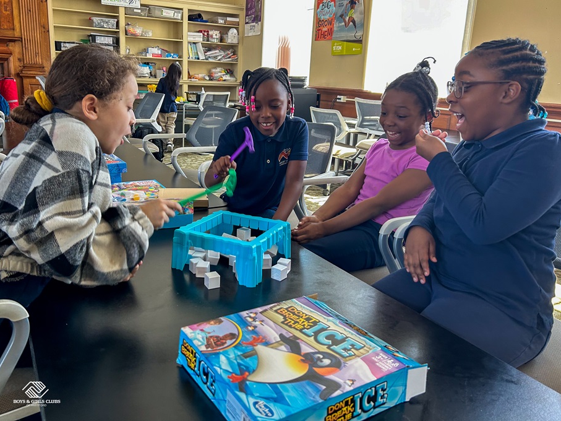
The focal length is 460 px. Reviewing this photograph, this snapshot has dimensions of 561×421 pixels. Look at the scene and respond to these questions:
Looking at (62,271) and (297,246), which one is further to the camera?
(297,246)

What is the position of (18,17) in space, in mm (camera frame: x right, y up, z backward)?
(-3963, 2911, -6875)

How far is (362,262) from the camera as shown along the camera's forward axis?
1.59m

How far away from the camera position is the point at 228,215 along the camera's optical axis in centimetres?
115

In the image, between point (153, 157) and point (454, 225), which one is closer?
point (454, 225)

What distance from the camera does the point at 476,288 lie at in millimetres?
1079

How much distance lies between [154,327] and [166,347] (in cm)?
7

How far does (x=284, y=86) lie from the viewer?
1770 mm

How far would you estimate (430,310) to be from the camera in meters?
1.05

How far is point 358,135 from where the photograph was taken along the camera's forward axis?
17.2 feet

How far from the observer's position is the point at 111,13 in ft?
24.6

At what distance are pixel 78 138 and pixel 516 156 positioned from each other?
93 cm

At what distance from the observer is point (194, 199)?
114cm

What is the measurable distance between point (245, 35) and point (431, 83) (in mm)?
7327

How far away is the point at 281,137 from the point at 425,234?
794mm

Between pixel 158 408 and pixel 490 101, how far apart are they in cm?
102

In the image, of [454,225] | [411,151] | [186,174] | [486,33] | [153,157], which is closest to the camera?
[454,225]

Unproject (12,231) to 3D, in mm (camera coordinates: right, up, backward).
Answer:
(-439, -34, -746)

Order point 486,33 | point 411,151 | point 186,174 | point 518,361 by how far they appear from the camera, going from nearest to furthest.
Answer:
point 518,361 → point 411,151 → point 186,174 → point 486,33

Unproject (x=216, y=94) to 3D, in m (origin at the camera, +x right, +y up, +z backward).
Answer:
(-0.97, 1.76, -6.91)

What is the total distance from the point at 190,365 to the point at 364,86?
5246 mm

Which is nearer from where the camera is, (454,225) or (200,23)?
(454,225)

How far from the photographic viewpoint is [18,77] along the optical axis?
23.1ft
